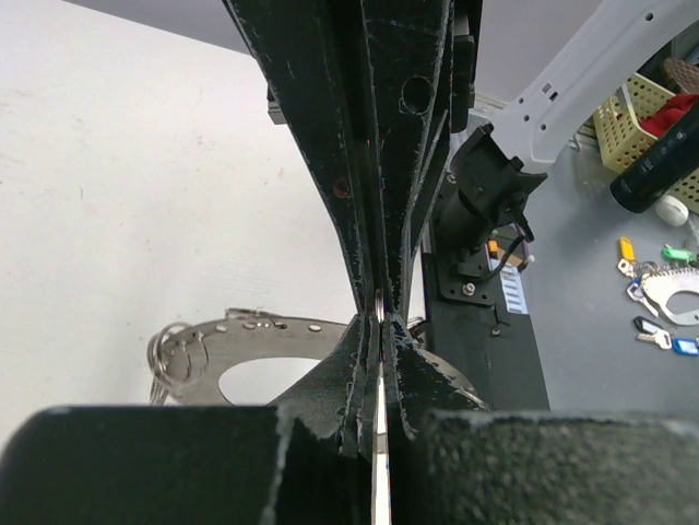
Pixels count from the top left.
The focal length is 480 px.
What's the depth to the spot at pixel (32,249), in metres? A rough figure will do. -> 0.41
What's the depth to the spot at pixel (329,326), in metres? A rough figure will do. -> 0.45
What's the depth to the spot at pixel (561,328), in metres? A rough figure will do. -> 0.54
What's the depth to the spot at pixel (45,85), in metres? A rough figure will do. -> 0.51
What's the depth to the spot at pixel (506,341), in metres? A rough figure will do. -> 0.50
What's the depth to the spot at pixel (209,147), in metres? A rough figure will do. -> 0.53
